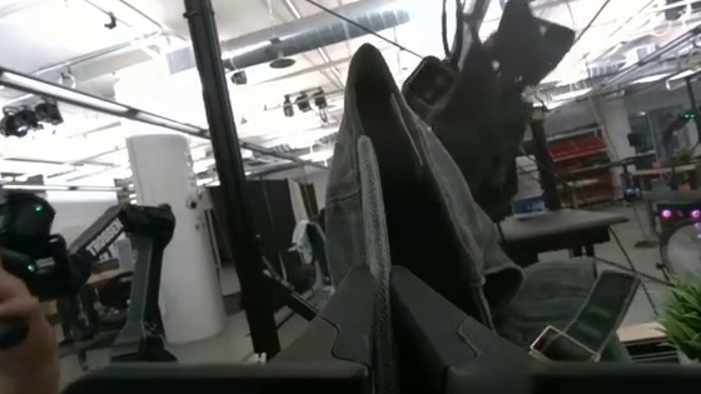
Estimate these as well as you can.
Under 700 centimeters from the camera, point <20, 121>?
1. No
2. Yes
2
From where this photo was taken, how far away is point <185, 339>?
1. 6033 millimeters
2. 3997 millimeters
2
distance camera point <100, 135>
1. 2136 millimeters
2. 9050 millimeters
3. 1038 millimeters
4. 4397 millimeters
4
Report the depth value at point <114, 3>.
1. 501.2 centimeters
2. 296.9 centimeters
2
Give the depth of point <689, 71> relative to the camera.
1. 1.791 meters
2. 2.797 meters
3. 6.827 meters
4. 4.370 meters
4
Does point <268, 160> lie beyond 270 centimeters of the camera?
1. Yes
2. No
1
